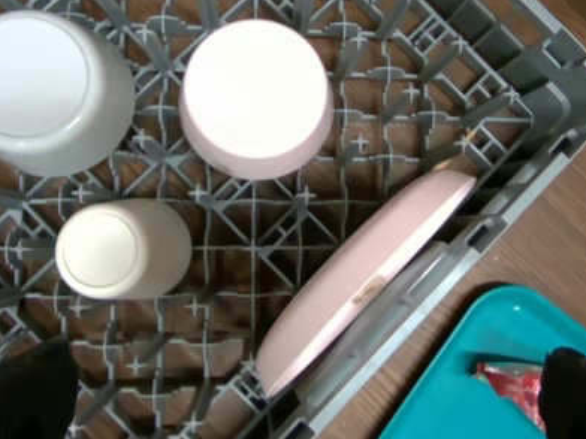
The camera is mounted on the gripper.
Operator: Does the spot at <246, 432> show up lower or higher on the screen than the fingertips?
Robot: lower
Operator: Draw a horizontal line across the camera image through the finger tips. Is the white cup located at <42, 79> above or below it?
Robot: above
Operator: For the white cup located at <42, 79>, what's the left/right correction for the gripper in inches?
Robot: left by 6.9
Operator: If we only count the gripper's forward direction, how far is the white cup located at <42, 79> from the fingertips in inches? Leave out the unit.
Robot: 9.6
